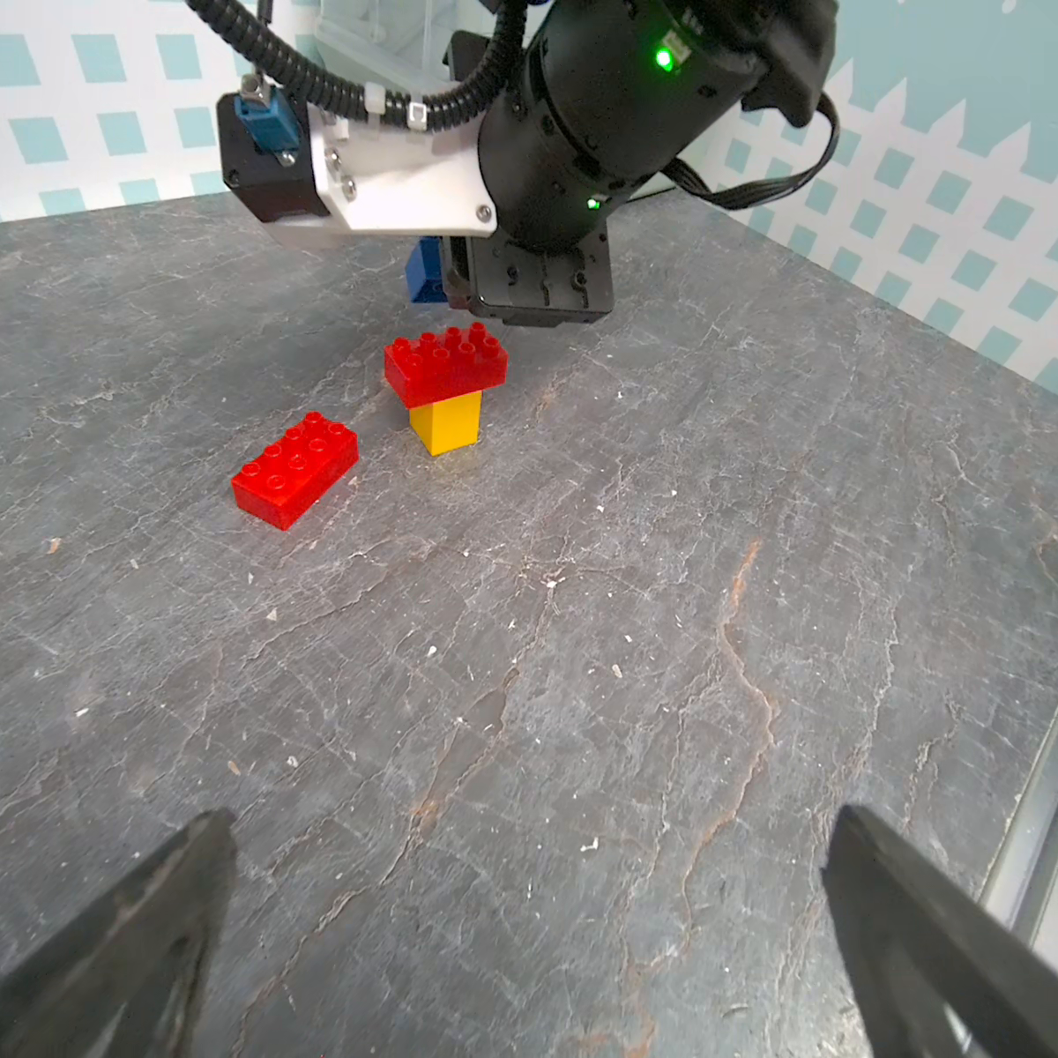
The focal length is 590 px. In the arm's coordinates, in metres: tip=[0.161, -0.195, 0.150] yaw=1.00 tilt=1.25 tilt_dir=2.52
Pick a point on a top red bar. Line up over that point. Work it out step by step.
Top red bar: pixel (448, 365)
Spot straight below the gripper: (474, 998)
Error right in the image ≈ -0.031 m
Error up in the image ≈ 0.252 m
Image right, in the arm's axes = (cos(yaw), sin(yaw)) = (cos(1.00), sin(1.00)) = (0.540, 0.841)
Image up, in the arm's axes = (-sin(yaw), cos(yaw)) = (-0.841, 0.540)
Move = error right * image right + error up * image up = -0.031 * (0.540, 0.841) + 0.252 * (-0.841, 0.540) = (-0.229, 0.110) m
Goal = tip + move = (0.161, -0.195) + (-0.229, 0.110) = (-0.068, -0.085) m
Distance to move = sqrt((-0.229)^2 + 0.110^2) = 0.254 m
Lined up before moving (within 0.02 m)? 0.254 >= 0.02, so no
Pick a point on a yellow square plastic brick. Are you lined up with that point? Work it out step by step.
Yellow square plastic brick: pixel (448, 420)
Spot straight below the gripper: (474, 998)
Error right in the image ≈ -0.030 m
Error up in the image ≈ 0.250 m
Image right, in the arm's axes = (cos(yaw), sin(yaw)) = (cos(1.00), sin(1.00)) = (0.540, 0.841)
Image up, in the arm's axes = (-sin(yaw), cos(yaw)) = (-0.841, 0.540)
Move = error right * image right + error up * image up = -0.030 * (0.540, 0.841) + 0.250 * (-0.841, 0.540) = (-0.226, 0.110) m
Goal = tip + move = (0.161, -0.195) + (-0.226, 0.110) = (-0.065, -0.085) m
Distance to move = sqrt((-0.226)^2 + 0.110^2) = 0.251 m
Lined up (within 0.02 m)? 0.251 >= 0.02, so no
